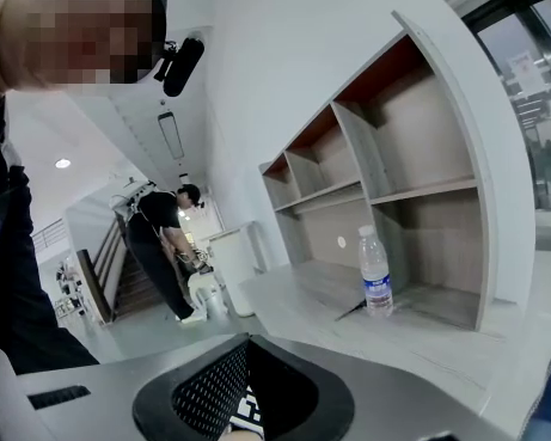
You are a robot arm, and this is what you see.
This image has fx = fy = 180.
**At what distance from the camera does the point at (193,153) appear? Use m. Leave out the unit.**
3.31

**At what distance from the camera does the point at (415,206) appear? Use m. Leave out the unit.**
0.42

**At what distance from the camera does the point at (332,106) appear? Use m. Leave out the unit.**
0.42

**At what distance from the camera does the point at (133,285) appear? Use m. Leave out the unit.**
2.61

